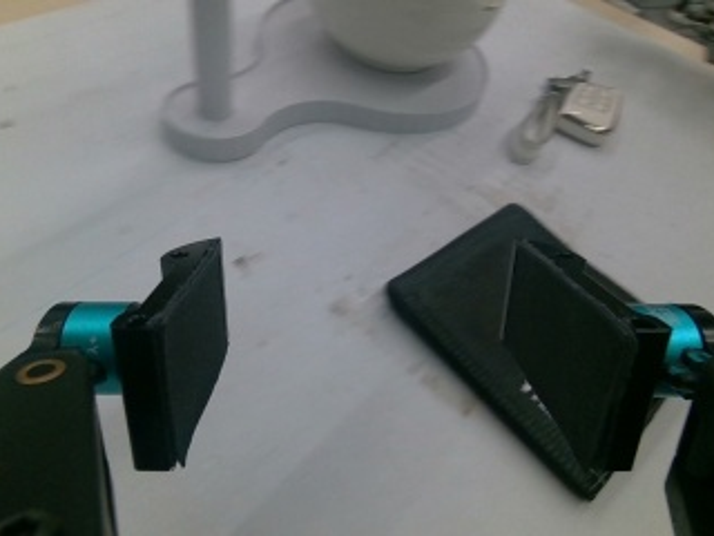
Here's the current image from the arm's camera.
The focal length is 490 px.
Which one is closer up, the spot at pixel (608, 155) or the black wallet located at (474, 302)? Answer in a sentence.
Looking at the spot at pixel (608, 155) and the black wallet located at (474, 302), the camera sits closer to the black wallet located at (474, 302).
The spot at pixel (599, 353) is how far from the camera? Answer in a sentence.
Measured from the camera, the spot at pixel (599, 353) is 8.1 cm away.
If you measured from the camera, would the spot at pixel (235, 360) or the spot at pixel (712, 106) be closer? Answer in a sentence.
Between the spot at pixel (235, 360) and the spot at pixel (712, 106), the lens is nearest to the spot at pixel (235, 360).
From the camera's point of view, is the spot at pixel (117, 52) or the spot at pixel (226, 106) farther away? Answer in a sentence.
Of the spot at pixel (226, 106) and the spot at pixel (117, 52), the one sitting further away is the spot at pixel (117, 52).
distance camera the spot at pixel (601, 400)
Answer in a sentence.
The z-distance from the camera to the spot at pixel (601, 400) is 8.0 cm.
